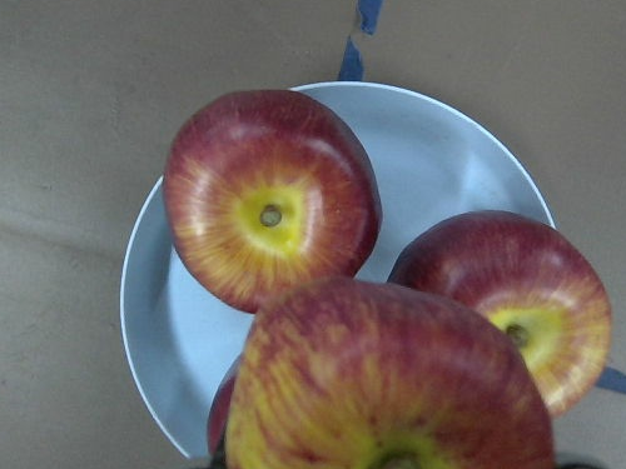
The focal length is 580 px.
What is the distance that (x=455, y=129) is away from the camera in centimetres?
23.5

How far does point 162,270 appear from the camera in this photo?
25.0 centimetres

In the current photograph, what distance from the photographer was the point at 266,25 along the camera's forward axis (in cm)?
24.2

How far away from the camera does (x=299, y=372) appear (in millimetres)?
105

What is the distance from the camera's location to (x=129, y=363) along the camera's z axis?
0.24m

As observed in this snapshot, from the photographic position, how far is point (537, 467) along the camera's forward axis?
106 mm

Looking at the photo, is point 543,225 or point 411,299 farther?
point 543,225

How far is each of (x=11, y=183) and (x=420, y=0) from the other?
0.19m

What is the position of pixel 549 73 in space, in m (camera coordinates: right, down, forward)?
(0.101, -0.069, 0.245)

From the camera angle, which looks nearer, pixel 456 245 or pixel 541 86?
pixel 456 245

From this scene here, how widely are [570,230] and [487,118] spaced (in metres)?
0.06

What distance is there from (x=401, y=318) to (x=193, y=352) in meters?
0.17

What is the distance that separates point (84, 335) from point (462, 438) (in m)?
0.20

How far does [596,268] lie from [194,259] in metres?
0.18

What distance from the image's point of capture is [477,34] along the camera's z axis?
243 mm

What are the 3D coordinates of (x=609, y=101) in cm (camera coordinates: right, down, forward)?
(12.8, -5.7, 24.7)

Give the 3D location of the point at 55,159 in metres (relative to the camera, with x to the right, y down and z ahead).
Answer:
(-0.110, -0.032, 0.250)

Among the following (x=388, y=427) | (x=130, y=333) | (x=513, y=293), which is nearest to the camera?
(x=388, y=427)

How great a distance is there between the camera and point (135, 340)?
24.4 centimetres

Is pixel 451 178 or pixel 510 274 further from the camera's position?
pixel 451 178

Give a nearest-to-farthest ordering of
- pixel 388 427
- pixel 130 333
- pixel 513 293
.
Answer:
1. pixel 388 427
2. pixel 513 293
3. pixel 130 333

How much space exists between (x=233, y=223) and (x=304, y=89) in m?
0.07

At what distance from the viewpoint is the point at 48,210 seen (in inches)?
9.99
